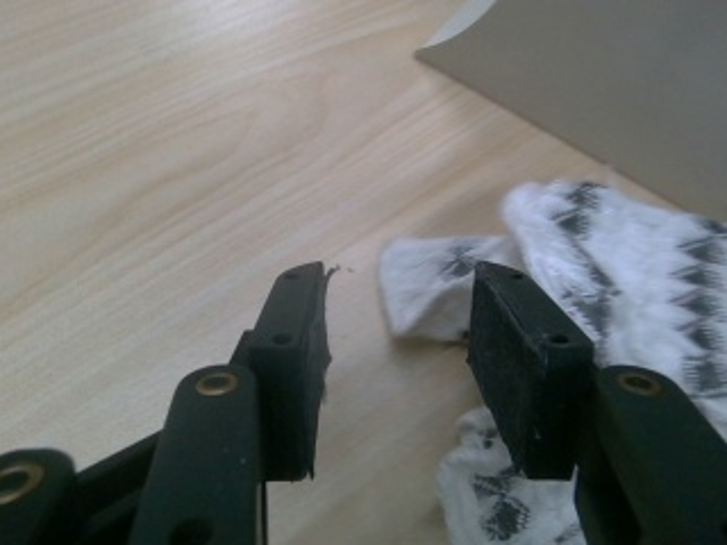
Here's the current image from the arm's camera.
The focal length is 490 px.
camera depth of pixel x=123, y=89 (millimetres):
175
measured depth of pixel x=169, y=37 (millimetres):
187
depth order pixel x=332, y=355 vs pixel x=80, y=119 - farther:
pixel x=80, y=119
closer: pixel x=625, y=37 or pixel x=544, y=478:
pixel x=544, y=478
lens-to-pixel x=221, y=146 distance (millimetres):
168
Distance (pixel x=221, y=146, pixel x=544, y=478) (millimetres):
141
